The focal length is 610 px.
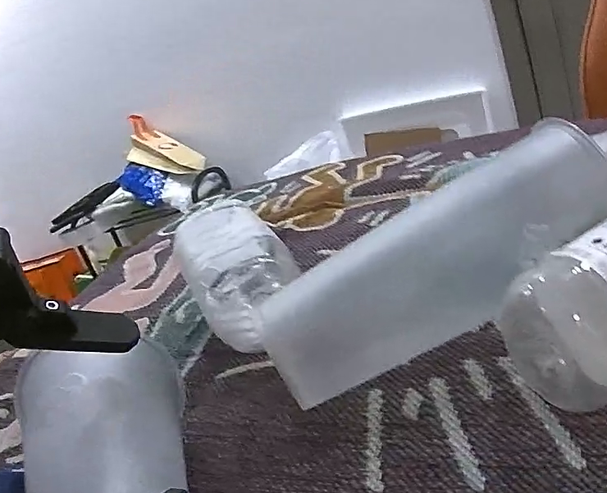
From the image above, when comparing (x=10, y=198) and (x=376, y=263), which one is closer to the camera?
(x=376, y=263)

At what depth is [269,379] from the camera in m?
0.324

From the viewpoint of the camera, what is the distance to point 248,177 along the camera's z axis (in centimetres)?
210.9

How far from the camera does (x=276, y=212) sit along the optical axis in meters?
0.564

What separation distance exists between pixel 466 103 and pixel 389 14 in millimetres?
350

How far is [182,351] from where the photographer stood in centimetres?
38.6

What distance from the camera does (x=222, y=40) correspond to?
1.919 meters

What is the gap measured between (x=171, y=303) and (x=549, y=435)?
0.316 m

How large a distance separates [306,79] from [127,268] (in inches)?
55.59

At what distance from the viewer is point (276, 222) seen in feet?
1.788

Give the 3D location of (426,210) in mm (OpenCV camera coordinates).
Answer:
(59, -18, 294)

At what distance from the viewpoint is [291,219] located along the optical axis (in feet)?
1.774

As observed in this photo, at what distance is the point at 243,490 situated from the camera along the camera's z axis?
25.1 cm

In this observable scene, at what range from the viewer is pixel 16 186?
2529 mm

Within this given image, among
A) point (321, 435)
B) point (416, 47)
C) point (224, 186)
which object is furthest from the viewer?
point (224, 186)

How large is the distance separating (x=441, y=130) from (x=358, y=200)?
133.9cm

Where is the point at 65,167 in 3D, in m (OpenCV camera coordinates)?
(-0.982, -0.349, 2.382)

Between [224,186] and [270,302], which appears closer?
[270,302]

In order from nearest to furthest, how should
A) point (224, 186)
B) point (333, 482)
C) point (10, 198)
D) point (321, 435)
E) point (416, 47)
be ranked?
point (333, 482) < point (321, 435) < point (416, 47) < point (224, 186) < point (10, 198)

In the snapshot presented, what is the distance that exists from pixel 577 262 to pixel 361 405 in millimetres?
121

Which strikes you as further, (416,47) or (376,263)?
(416,47)

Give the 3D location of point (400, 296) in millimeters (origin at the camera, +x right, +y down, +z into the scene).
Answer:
(44, 23, 277)

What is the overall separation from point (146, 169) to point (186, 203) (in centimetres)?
21.7
